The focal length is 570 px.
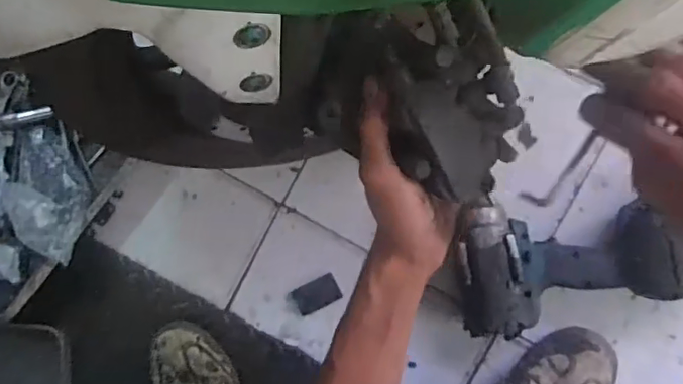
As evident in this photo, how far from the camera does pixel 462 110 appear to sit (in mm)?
371

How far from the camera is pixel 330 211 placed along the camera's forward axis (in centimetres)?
71.1

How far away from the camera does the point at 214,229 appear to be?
71.9 cm

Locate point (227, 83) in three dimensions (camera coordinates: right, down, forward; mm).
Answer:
(-71, -68, 347)

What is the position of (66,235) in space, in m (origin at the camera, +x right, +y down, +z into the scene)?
(-0.323, 0.051, 0.647)

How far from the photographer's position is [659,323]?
67.6cm

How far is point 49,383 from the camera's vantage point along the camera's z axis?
71.7 centimetres

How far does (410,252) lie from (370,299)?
4.4 centimetres

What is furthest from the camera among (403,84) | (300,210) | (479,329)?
(300,210)

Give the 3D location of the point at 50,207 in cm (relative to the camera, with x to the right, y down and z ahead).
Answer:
(-33.8, 1.8, 64.0)

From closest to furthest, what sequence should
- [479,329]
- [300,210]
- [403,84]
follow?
[403,84], [479,329], [300,210]

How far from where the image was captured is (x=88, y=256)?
0.709m

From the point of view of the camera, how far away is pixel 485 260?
0.621 meters

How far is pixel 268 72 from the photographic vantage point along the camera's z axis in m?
0.345

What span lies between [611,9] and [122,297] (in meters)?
0.722

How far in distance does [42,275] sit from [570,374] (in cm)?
62.2

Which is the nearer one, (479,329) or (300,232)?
(479,329)

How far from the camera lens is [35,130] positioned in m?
0.680

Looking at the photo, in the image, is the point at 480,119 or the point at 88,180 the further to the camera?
the point at 88,180

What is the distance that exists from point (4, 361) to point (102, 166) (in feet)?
0.921

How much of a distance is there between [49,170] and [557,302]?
0.634 m

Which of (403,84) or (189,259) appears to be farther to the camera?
(189,259)

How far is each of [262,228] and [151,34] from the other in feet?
1.449
